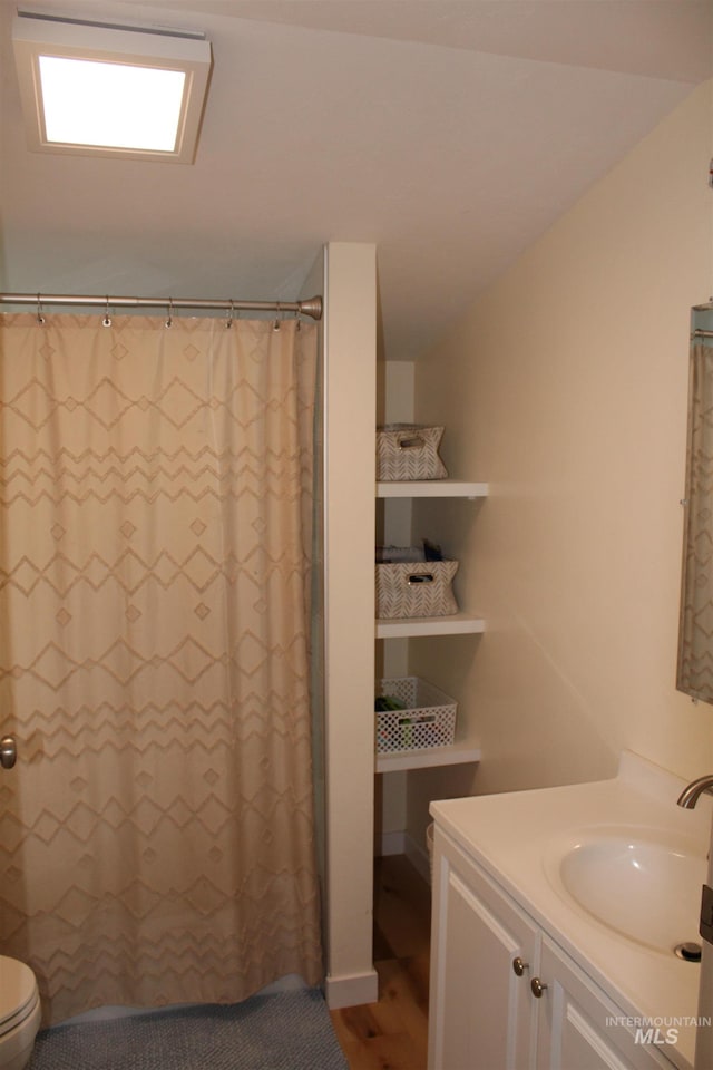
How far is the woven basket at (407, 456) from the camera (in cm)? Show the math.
Endpoints: (375, 467), (445, 467)
True size ≈ 23.3 cm
Size in pixels = 445 - 375 = 70 px
Focal length ≈ 760 px
Depth = focal length * true size / size in pixels = 760 * 23.3 / 70 = 253.0 cm
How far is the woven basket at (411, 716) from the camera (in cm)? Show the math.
Endpoints: (374, 717), (456, 717)
True size ≈ 27.8 cm
Size in pixels = 456 - 374 = 82 px
Depth = focal length * true size / size in pixels = 760 * 27.8 / 82 = 257.7 cm
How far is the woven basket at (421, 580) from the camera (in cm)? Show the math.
Endpoints: (375, 571), (457, 571)
True size ≈ 27.5 cm
Size in pixels = 457 - 375 = 82 px
Depth = focal length * true size / size in pixels = 760 * 27.5 / 82 = 254.9 cm
